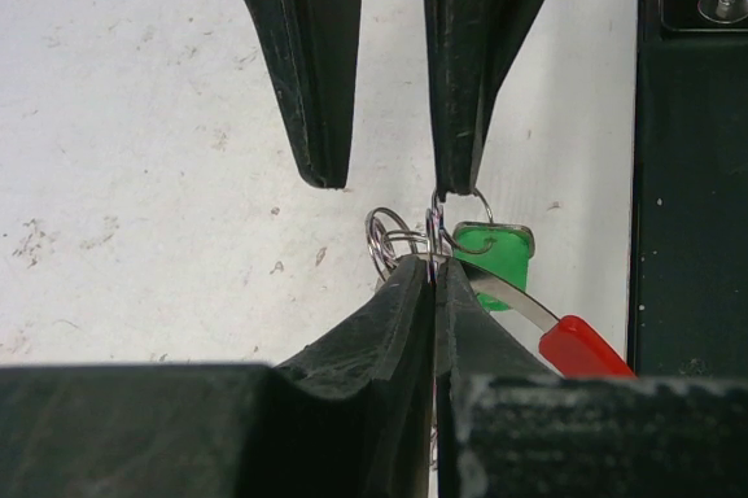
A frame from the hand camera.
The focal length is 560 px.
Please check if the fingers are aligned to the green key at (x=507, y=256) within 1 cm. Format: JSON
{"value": false}
